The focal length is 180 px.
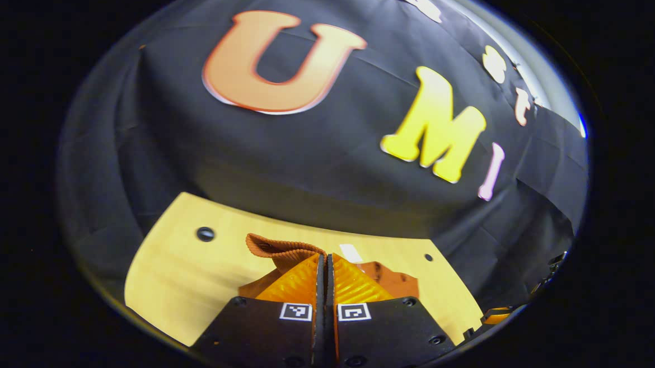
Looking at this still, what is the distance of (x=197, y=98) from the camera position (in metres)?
0.275

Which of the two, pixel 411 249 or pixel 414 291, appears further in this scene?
pixel 411 249

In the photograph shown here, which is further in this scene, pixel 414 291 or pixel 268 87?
pixel 414 291

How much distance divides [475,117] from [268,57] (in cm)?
65.0

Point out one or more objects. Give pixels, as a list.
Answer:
- ribbed cuff [277,249]

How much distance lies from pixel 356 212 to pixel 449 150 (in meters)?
0.377

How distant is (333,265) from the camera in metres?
0.117

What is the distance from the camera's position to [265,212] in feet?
1.650

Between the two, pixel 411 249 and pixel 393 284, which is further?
pixel 411 249

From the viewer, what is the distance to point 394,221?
1.934 feet

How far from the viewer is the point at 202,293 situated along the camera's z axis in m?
0.219

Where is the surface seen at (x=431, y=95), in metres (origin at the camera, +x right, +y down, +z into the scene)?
(0.281, -0.269, 0.367)

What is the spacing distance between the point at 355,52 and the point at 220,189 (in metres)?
0.522

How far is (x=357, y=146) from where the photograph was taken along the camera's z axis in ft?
1.346

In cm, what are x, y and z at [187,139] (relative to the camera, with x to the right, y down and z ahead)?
(-34.4, -12.2, 32.8)

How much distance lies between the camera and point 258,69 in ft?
0.918

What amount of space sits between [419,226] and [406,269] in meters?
0.210

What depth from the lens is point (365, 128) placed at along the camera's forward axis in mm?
392
